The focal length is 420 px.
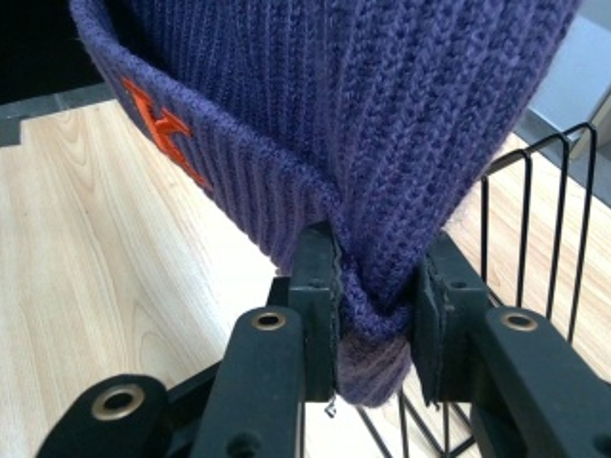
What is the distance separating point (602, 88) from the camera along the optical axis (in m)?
1.222

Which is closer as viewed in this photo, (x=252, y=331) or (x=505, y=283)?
(x=252, y=331)

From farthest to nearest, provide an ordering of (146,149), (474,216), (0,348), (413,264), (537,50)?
(146,149), (474,216), (0,348), (413,264), (537,50)

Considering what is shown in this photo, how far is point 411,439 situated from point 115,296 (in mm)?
253

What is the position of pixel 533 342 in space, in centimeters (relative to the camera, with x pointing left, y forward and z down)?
(-3.5, 6.0, 1.7)

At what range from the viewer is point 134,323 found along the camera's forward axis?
33.4cm

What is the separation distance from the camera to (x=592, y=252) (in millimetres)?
393

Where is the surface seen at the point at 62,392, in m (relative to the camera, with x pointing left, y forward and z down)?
(0.169, 0.300, 0.114)

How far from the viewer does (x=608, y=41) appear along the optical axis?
115.8 cm

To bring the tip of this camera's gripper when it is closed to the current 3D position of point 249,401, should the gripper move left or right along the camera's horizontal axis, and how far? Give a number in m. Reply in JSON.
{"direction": "left", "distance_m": 0.024}

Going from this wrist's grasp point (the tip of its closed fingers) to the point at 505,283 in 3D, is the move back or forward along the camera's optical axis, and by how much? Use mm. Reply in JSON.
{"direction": "forward", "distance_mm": 256}

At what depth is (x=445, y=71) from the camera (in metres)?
0.063

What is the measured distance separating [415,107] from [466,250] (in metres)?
0.352

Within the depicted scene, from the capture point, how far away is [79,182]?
0.426 metres

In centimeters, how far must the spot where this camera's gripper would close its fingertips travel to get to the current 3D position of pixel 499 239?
33.7

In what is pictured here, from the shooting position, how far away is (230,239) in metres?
0.387

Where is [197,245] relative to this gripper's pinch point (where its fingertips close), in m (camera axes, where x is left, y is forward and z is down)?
(0.113, 0.271, 0.008)

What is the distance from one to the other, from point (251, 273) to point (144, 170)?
0.561 feet

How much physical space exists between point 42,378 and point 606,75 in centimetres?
153.3

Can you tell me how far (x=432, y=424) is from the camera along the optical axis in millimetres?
289

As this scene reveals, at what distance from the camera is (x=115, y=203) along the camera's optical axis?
410 millimetres

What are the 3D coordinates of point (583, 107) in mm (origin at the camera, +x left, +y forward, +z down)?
(-920, 1302, -402)

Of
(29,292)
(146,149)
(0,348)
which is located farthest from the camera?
(146,149)

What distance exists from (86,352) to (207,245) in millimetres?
124

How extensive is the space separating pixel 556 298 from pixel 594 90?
4.039 ft

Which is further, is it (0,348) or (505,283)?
(505,283)

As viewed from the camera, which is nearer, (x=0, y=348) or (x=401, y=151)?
(x=401, y=151)
